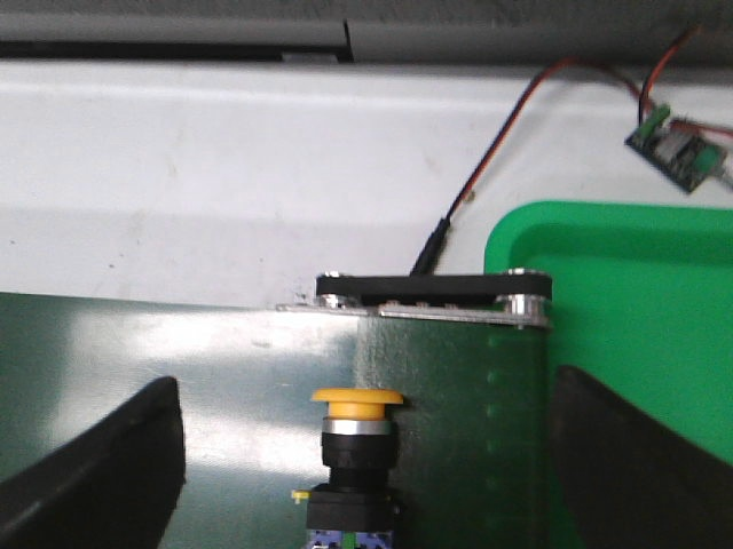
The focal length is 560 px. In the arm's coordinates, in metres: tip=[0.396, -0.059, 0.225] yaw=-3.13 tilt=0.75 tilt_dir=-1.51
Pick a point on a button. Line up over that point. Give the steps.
Button: at (356, 459)
Where the gripper would land: (393, 454)
Offset right in the image ≈ -0.014 m
Offset up in the image ≈ -0.002 m
Image right, in the arm's axes = (cos(yaw), sin(yaw)) = (cos(-3.13), sin(-3.13)) = (-1.000, -0.012)
Image up, in the arm's axes = (-sin(yaw), cos(yaw)) = (0.012, -1.000)
Move = offset right · image right + offset up · image up = -0.014 · (-1.000, -0.012) + (-0.002) · (0.012, -1.000) = (0.014, 0.002) m
Goal = tip + move = (0.396, -0.059) + (0.014, 0.002) = (0.410, -0.057) m
Distance to move = √(0.014² + 0.002²) = 0.014 m
Lined up before the move (within 0.02 m)? 0.014 < 0.02, so yes
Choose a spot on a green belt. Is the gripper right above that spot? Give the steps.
Green belt: at (230, 379)
Where the gripper would land: (393, 454)
Offset right in the image ≈ -0.074 m
Offset up in the image ≈ 0.035 m
Image right, in the arm's axes = (cos(yaw), sin(yaw)) = (cos(-3.13), sin(-3.13)) = (-1.000, -0.012)
Image up, in the arm's axes = (-sin(yaw), cos(yaw)) = (0.012, -1.000)
Move = offset right · image right + offset up · image up = -0.074 · (-1.000, -0.012) + 0.035 · (0.012, -1.000) = (0.074, -0.034) m
Goal = tip + move = (0.396, -0.059) + (0.074, -0.034) = (0.470, -0.093) m
Distance to move = √(0.074² + (-0.034)²) = 0.081 m
Lined up (within 0.02 m)? 0.081 ≥ 0.02, so no
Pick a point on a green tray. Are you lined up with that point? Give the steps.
Green tray: at (619, 297)
Where the gripper would land: (393, 454)
Offset right in the image ≈ 0.129 m
Offset up in the image ≈ 0.086 m
Image right, in the arm's axes = (cos(yaw), sin(yaw)) = (cos(-3.13), sin(-3.13)) = (-1.000, -0.012)
Image up, in the arm's axes = (-sin(yaw), cos(yaw)) = (0.012, -1.000)
Move = offset right · image right + offset up · image up = 0.129 · (-1.000, -0.012) + 0.086 · (0.012, -1.000) = (-0.128, -0.088) m
Goal = tip + move = (0.396, -0.059) + (-0.128, -0.088) = (0.268, -0.147) m
Distance to move = √((-0.128)² + (-0.088)²) = 0.155 m
Lined up (within 0.02 m)? 0.155 ≥ 0.02, so no
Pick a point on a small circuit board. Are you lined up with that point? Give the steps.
Small circuit board: at (678, 154)
Where the gripper would land: (393, 454)
Offset right in the image ≈ 0.175 m
Offset up in the image ≈ 0.169 m
Image right, in the arm's axes = (cos(yaw), sin(yaw)) = (cos(-3.13), sin(-3.13)) = (-1.000, -0.012)
Image up, in the arm's axes = (-sin(yaw), cos(yaw)) = (0.012, -1.000)
Move = offset right · image right + offset up · image up = 0.175 · (-1.000, -0.012) + 0.169 · (0.012, -1.000) = (-0.173, -0.171) m
Goal = tip + move = (0.396, -0.059) + (-0.173, -0.171) = (0.223, -0.230) m
Distance to move = √((-0.173)² + (-0.171)²) = 0.243 m
Lined up (within 0.02 m)? 0.243 ≥ 0.02, so no
